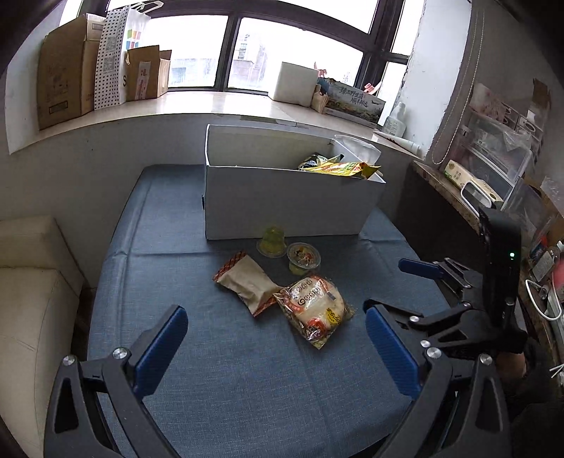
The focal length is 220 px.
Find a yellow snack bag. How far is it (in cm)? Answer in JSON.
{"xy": [342, 167], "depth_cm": 32.1}
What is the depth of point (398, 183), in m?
0.711
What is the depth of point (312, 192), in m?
0.301
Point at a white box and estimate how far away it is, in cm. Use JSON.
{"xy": [289, 200], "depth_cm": 30.2}
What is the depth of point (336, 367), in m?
0.216
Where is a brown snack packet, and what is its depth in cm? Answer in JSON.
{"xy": [246, 283], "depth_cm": 25.5}
